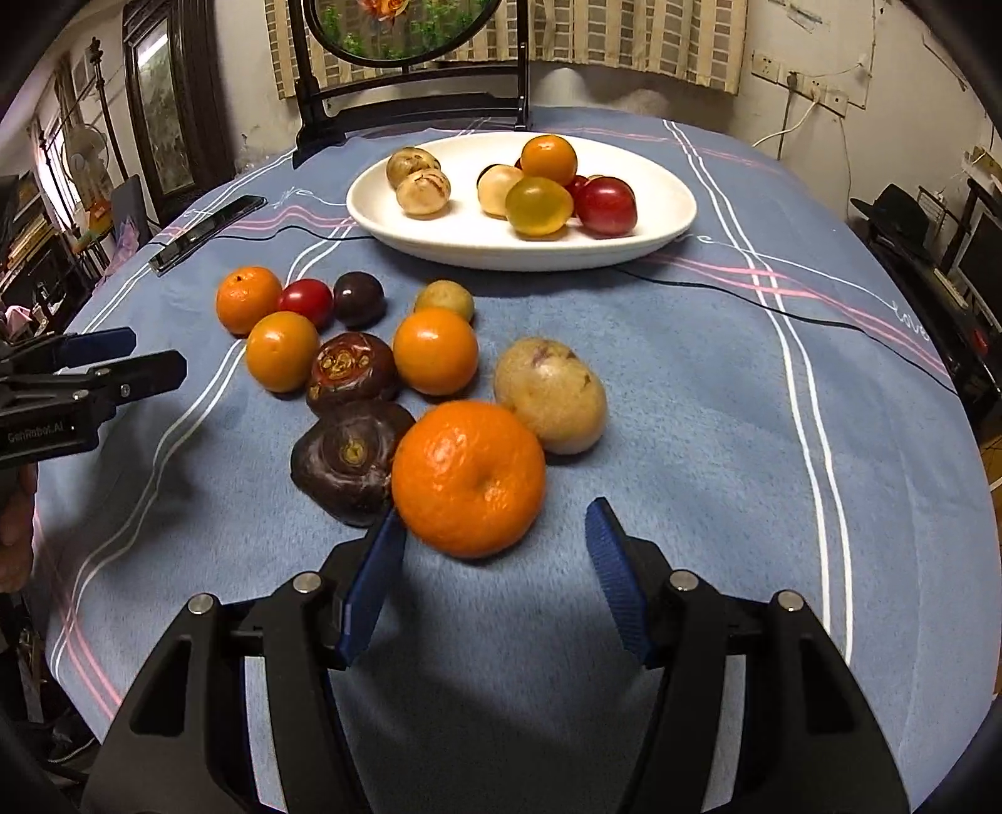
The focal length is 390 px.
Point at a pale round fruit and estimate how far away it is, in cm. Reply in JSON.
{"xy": [552, 395], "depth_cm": 11.3}
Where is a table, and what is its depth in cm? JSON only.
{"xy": [689, 389], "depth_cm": 15.5}
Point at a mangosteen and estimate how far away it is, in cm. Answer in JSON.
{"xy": [351, 461], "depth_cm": 12.1}
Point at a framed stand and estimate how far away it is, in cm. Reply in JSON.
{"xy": [408, 107], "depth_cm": 43.1}
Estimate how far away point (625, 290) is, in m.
0.196
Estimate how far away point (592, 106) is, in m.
0.836
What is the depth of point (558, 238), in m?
0.226
